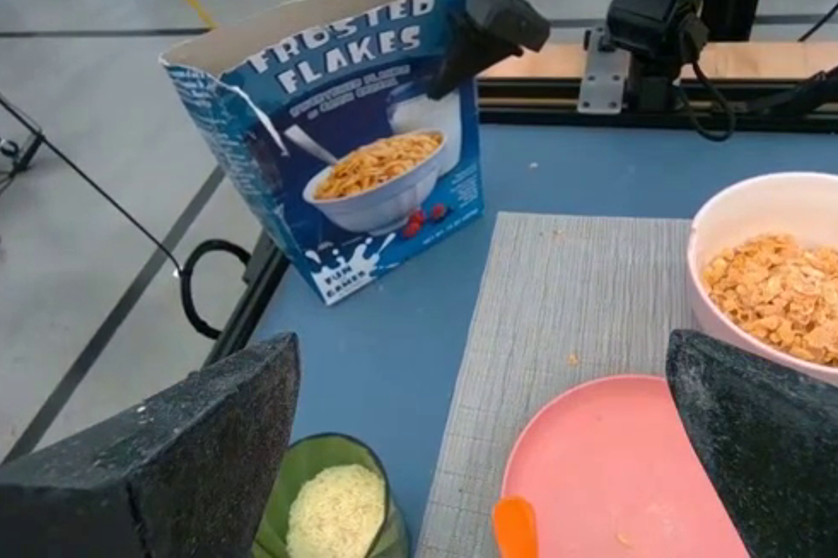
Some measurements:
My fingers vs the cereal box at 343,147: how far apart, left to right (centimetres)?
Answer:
left 9.6 cm
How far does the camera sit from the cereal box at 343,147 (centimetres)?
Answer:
approx. 45.0 cm
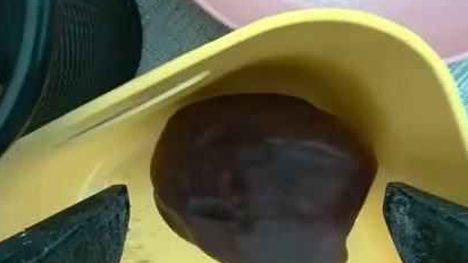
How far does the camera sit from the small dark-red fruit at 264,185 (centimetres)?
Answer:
approx. 11.0 cm
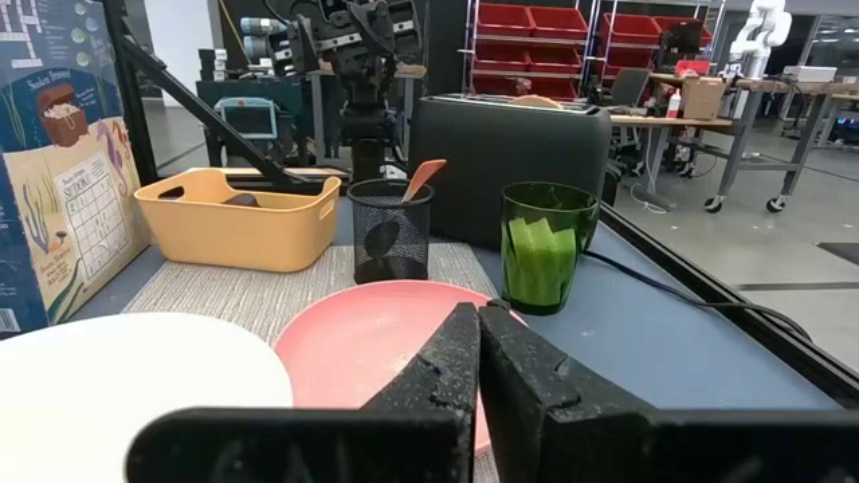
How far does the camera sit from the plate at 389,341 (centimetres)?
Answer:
approx. 38.0 cm
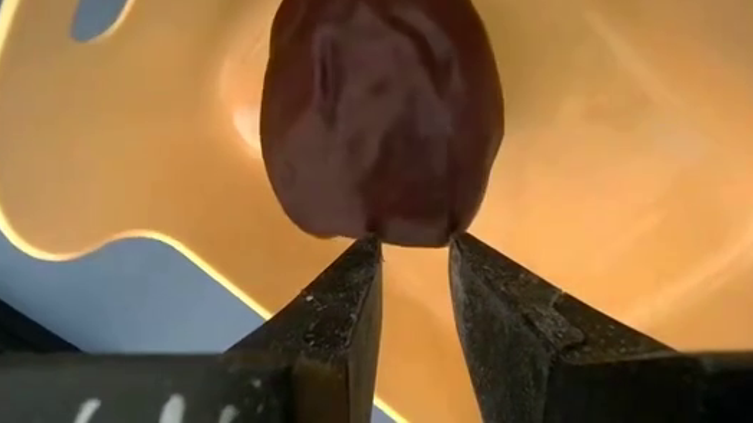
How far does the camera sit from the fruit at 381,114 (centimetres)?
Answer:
approx. 10.5 cm
